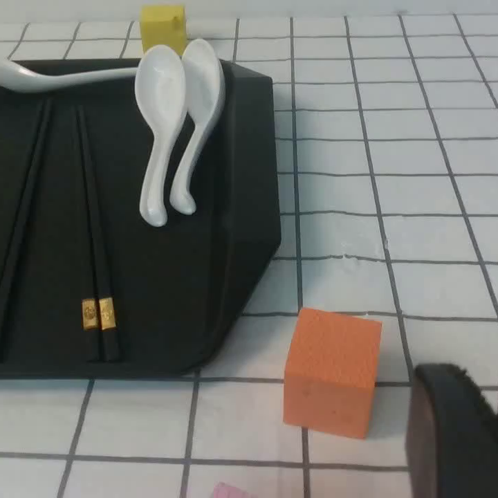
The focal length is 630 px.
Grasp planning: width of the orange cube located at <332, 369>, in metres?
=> I'd say 0.034 metres.
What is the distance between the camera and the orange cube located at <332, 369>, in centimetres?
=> It's roughly 23.6 centimetres from the lens.
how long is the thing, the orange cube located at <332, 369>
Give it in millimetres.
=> 48 millimetres end to end.
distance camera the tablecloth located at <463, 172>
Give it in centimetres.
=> I'd estimate 37.5 centimetres.
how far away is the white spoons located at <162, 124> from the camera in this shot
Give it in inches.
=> The white spoons located at <162, 124> sits about 15.4 inches away.
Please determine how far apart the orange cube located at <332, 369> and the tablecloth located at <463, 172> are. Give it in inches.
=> I'd say 7.7 inches.
